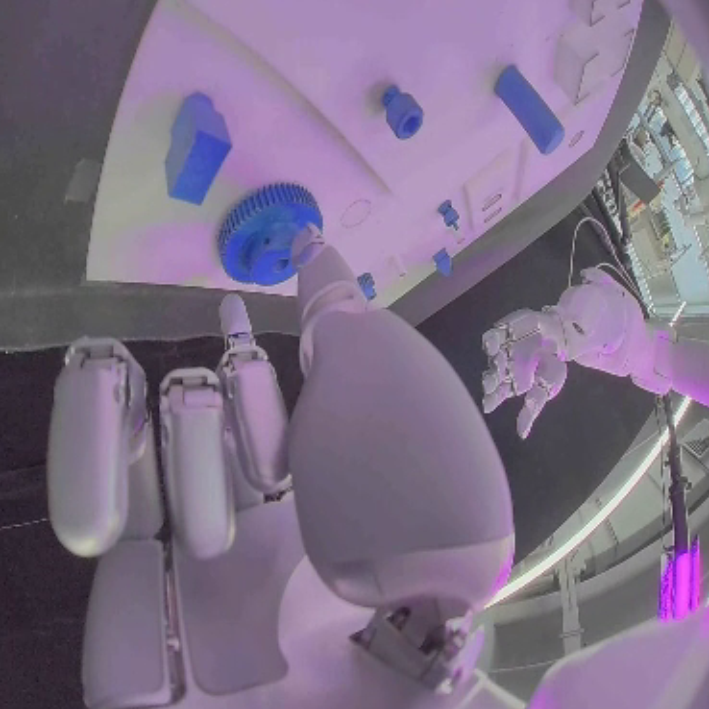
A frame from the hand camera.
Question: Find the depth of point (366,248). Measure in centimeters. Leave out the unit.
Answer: 22.2

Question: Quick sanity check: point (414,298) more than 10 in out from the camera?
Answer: Yes.

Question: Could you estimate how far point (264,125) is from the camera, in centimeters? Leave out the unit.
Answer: 8.4

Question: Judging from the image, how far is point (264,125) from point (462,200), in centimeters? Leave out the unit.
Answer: 20.1

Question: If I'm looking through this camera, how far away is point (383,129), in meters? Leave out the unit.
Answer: 0.101

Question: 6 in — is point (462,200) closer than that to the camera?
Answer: No.

